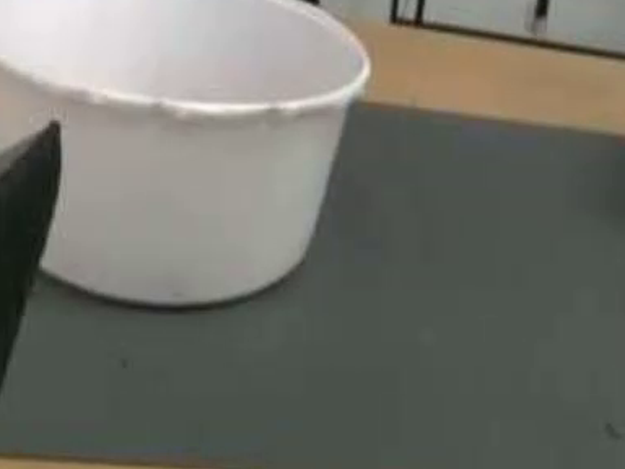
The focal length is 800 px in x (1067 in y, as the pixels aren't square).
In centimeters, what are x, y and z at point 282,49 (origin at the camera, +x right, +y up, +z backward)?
(-2.0, 9.4, -52.7)

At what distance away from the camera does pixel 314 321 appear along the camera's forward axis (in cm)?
42.2

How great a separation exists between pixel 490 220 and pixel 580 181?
0.12 m

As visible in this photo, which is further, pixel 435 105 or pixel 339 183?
pixel 435 105

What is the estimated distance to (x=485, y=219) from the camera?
0.55 meters

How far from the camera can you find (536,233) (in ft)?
1.79

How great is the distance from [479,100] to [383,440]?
0.45m

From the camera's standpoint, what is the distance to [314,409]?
1.216 feet

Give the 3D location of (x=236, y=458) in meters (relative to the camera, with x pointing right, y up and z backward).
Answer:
(-0.032, -0.070, -0.338)

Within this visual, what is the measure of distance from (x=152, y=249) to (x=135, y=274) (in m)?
0.01

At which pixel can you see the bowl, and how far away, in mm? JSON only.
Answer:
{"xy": [165, 124], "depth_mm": 354}

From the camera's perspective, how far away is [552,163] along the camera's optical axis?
25.88 inches

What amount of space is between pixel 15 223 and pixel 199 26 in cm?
45.2

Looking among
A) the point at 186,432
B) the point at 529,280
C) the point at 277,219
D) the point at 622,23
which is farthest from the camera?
the point at 622,23

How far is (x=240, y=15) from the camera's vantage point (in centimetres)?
54.1

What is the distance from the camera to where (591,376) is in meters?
0.43

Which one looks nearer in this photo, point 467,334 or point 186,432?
point 186,432

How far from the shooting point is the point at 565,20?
11.185 feet
